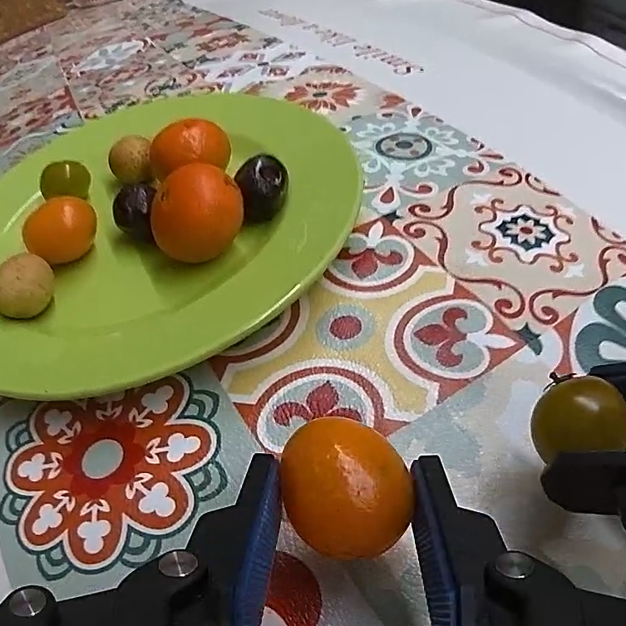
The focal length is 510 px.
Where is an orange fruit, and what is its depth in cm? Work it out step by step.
Pixel: (348, 496)
Endpoints: (346, 419), (346, 559)
Size in the image = 559 − 419 = 140 px
Real size ≈ 3.2 cm
Distance from the camera = focal length × real size ÷ size in the image = 510 × 3.2 ÷ 140 = 11.7 cm
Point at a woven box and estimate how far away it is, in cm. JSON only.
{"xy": [34, 2], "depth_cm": 60.9}
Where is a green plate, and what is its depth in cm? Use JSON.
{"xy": [131, 317], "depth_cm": 18.8}
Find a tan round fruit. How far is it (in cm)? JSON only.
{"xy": [25, 279], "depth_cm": 17.9}
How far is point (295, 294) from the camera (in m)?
0.174
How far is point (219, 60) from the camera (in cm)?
38.2
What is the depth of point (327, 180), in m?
0.220
